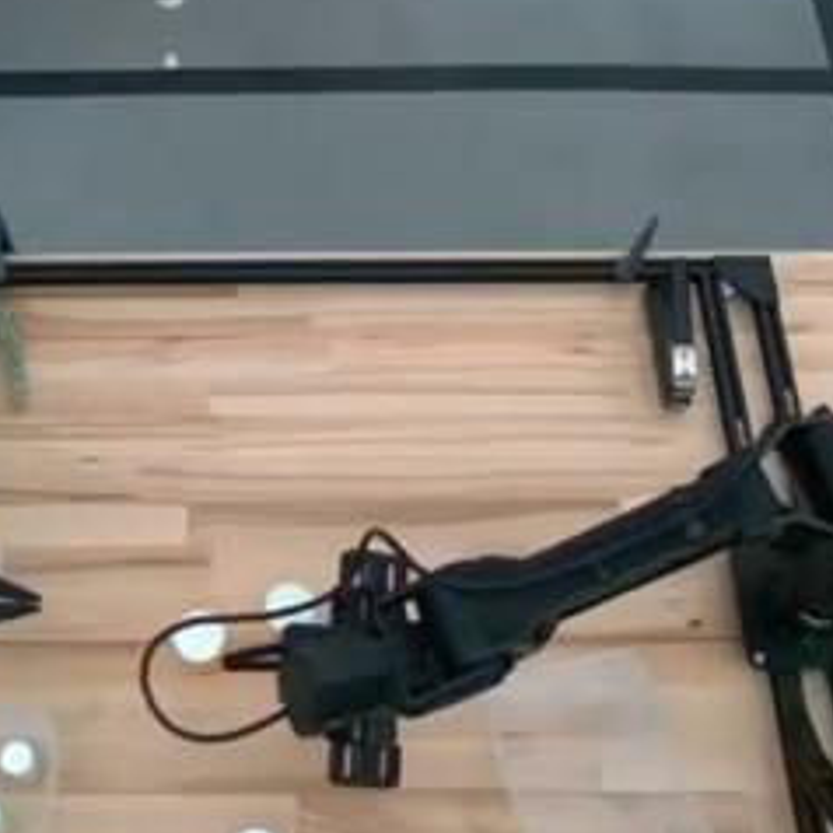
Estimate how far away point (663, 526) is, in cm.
67.2
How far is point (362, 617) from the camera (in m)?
0.888
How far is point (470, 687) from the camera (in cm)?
71.1
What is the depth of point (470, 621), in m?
0.703
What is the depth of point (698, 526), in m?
0.663
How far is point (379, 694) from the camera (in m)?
0.741
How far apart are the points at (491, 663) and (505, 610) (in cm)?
3.5
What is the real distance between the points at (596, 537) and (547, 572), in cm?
3.7
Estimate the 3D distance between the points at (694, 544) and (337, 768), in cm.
32.7
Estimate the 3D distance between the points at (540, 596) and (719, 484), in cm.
12.6
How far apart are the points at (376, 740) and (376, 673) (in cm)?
13.6
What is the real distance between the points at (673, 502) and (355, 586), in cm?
27.9
